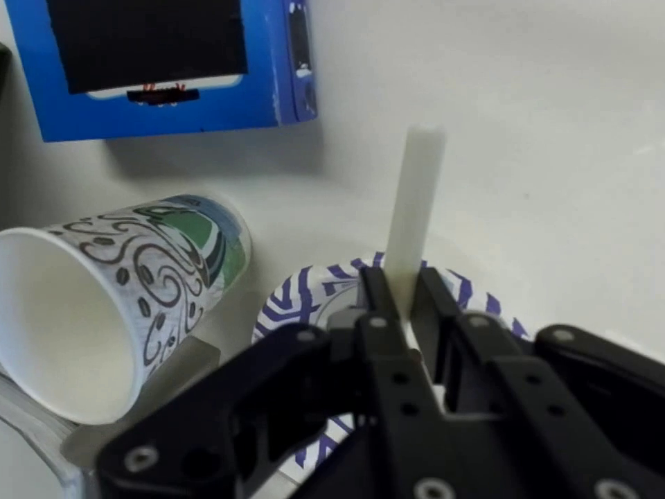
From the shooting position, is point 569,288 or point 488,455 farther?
point 569,288

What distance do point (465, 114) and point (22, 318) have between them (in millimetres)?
219

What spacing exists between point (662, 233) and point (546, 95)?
0.075 meters

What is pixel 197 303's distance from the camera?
23.5 cm

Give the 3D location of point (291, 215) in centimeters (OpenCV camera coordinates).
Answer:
(-2.3, -1.9, 27.7)

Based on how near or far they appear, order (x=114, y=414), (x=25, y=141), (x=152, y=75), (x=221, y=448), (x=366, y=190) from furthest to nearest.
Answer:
(x=25, y=141), (x=366, y=190), (x=152, y=75), (x=114, y=414), (x=221, y=448)

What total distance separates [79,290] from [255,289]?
0.105 m

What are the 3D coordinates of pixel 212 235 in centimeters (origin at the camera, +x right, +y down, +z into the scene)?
(-6.1, -0.7, 25.6)

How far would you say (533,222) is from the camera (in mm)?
235

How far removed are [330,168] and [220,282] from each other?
0.265 ft

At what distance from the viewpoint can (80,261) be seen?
182 mm

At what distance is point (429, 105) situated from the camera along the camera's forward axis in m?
0.232

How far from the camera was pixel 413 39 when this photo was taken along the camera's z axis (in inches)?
8.85

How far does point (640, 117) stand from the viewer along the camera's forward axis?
8.13 inches

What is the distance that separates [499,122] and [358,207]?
0.077m

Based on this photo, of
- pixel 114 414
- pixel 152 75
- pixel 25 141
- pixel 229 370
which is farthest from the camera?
pixel 25 141

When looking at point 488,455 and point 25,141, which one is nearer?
point 488,455

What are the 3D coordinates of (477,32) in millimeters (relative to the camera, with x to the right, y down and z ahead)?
(60, -90, 215)

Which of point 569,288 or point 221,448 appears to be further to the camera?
point 569,288

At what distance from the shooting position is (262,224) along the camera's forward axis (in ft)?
0.938

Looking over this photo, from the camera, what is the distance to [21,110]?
32.1cm

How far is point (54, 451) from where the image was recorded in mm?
239

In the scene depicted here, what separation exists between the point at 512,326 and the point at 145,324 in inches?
5.96
